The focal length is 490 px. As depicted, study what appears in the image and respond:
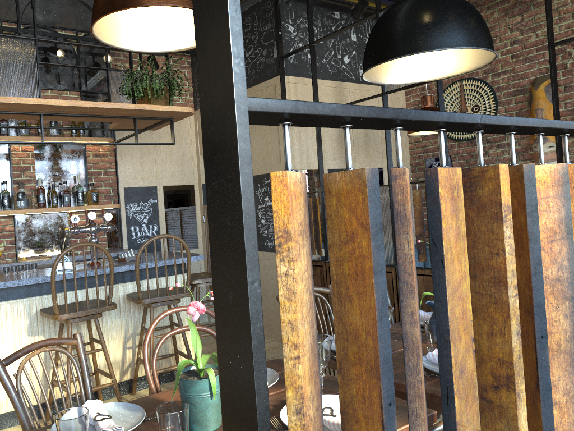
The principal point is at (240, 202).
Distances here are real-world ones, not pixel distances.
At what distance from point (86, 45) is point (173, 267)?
1.87 m

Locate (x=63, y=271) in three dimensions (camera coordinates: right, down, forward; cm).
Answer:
(-110, 43, 309)

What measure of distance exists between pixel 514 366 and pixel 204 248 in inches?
214

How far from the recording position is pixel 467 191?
582 mm

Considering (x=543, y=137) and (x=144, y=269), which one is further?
(x=543, y=137)

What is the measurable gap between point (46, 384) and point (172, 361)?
0.95 m

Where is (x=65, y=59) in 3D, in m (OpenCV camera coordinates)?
(-1.82, -1.49, 5.15)

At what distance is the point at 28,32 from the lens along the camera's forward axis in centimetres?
473

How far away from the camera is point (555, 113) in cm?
264

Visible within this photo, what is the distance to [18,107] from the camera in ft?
11.1

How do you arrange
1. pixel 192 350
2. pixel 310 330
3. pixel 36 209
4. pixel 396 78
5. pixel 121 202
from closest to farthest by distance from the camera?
pixel 310 330 → pixel 396 78 → pixel 192 350 → pixel 36 209 → pixel 121 202

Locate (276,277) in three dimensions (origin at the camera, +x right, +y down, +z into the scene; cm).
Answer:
(35, 72, 478)

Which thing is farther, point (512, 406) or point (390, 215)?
point (390, 215)

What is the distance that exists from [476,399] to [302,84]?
4388 mm

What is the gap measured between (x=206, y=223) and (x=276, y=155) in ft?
5.11

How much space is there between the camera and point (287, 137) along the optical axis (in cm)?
41

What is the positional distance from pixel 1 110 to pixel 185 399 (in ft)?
9.23

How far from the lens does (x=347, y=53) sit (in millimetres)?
5078

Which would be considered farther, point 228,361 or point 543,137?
point 543,137

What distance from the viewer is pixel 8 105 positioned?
3299 millimetres

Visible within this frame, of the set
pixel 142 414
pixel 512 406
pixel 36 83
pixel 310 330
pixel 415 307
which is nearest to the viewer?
pixel 310 330

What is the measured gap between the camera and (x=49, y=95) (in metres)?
5.04

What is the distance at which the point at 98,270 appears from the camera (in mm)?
3510
